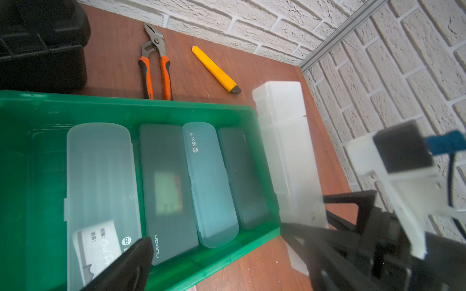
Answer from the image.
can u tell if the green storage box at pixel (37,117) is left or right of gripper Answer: left
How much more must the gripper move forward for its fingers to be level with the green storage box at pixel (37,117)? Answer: 13.2 cm
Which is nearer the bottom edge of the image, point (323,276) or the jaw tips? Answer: point (323,276)
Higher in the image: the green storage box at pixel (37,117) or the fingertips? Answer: the green storage box at pixel (37,117)
